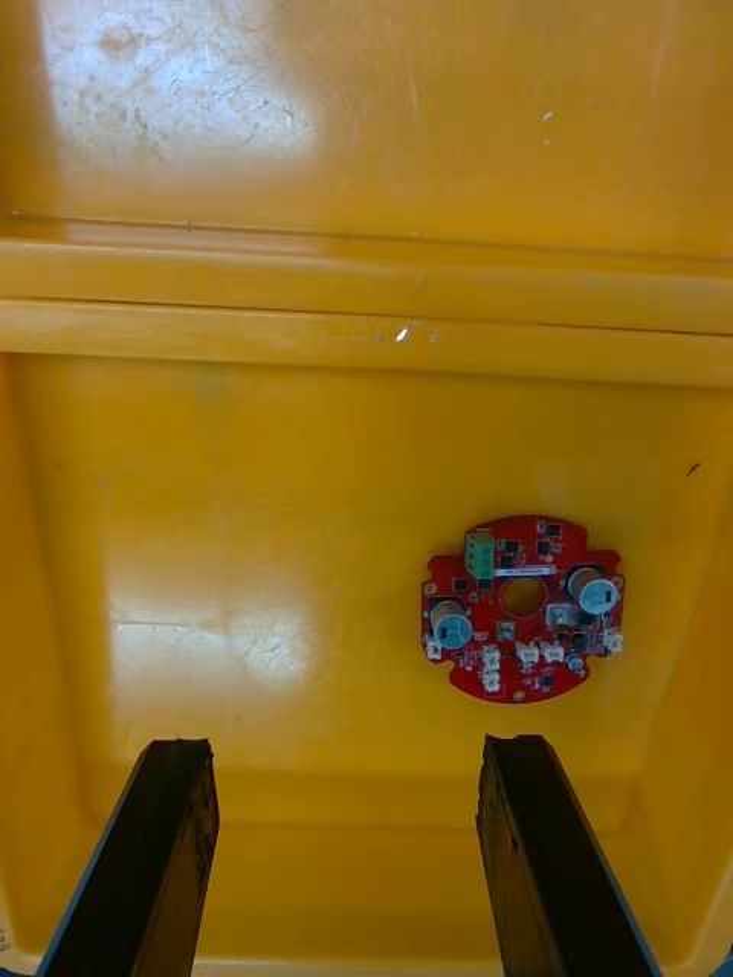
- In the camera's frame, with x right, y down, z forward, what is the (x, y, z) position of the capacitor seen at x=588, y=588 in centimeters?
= (9.9, 4.8, 25.0)
